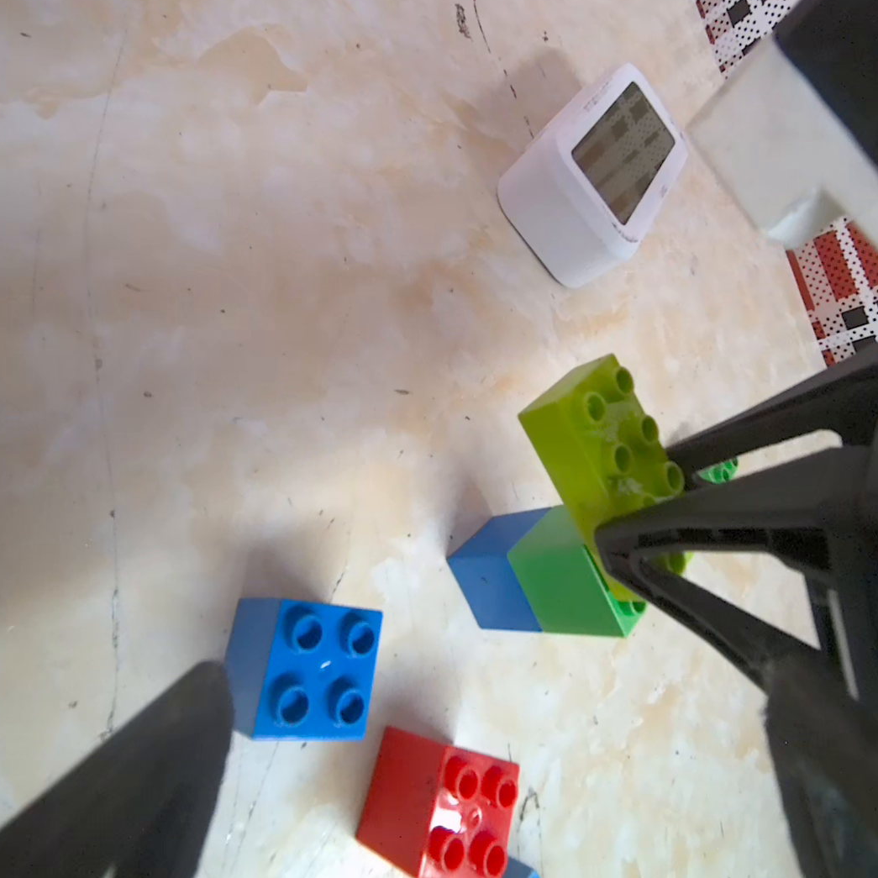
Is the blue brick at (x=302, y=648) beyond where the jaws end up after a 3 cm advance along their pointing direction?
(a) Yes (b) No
(a)
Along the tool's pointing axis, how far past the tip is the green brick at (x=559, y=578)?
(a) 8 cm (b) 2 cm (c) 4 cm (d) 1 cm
(a)
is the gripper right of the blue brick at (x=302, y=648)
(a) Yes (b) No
(a)
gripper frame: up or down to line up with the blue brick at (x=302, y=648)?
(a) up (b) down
(b)
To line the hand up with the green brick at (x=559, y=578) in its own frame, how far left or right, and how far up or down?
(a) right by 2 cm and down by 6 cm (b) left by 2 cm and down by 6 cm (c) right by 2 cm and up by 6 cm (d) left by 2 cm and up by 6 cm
(a)
